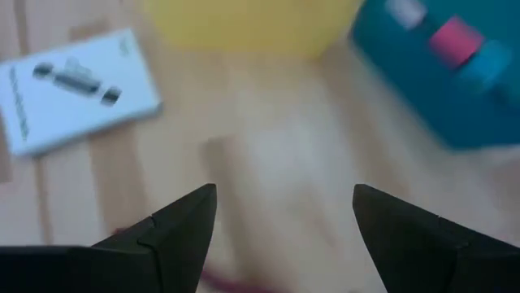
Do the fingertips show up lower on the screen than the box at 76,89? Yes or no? Yes.
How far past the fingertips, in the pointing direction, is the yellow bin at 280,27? To be level with the yellow bin at 280,27, the gripper must still advance 159 millimetres.
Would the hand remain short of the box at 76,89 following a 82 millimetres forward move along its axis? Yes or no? yes
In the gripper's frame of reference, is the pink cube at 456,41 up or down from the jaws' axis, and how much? The up/down move of the end effector in its own frame that lines it up with the pink cube at 456,41 is 63 millimetres up.
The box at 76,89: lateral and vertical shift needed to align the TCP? To center the box at 76,89 on the tool axis, the gripper moves 170 millimetres to the left and 24 millimetres up.
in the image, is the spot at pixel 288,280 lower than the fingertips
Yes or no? Yes.
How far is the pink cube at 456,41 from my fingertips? The separation between the fingertips and the pink cube at 456,41 measures 258 millimetres.
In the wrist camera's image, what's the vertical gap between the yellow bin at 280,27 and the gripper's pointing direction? In the wrist view, the vertical jog that puts the tool tip in line with the yellow bin at 280,27 is 74 millimetres up.
